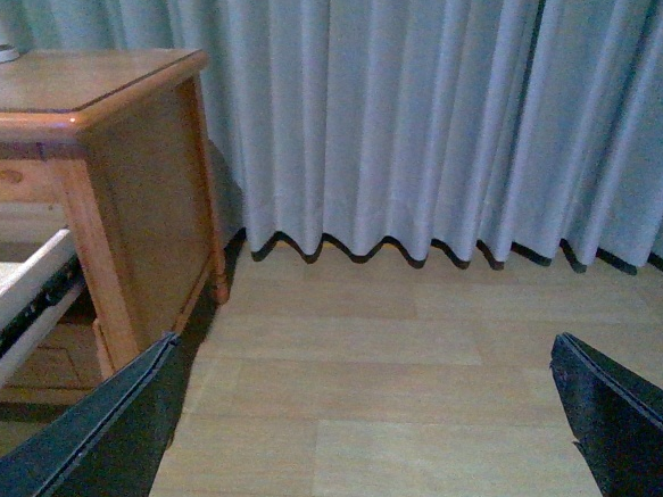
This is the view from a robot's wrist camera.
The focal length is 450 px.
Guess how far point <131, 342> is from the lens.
about 51.0 cm
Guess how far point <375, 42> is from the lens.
about 84.6 cm
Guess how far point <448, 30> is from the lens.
about 82.3 cm
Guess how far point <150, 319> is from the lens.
about 56.0 cm
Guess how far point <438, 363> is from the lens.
about 83.3 cm
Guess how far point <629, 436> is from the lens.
about 7.8 cm
